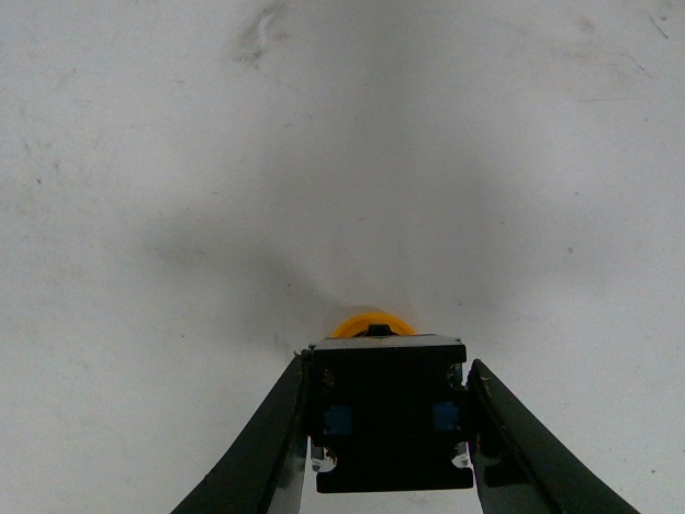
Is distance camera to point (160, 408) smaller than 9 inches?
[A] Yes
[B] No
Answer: [A] Yes
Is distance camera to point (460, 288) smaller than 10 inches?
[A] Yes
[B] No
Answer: [A] Yes
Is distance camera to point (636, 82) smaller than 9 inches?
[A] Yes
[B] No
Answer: [A] Yes
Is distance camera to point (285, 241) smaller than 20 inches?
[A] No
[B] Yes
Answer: [B] Yes
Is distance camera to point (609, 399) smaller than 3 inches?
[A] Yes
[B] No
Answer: [B] No
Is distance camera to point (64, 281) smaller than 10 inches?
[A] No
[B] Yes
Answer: [B] Yes
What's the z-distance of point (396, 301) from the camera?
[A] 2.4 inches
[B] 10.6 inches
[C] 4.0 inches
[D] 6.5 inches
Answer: [D] 6.5 inches
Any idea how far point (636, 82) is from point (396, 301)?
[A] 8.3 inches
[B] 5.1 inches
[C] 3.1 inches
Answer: [B] 5.1 inches
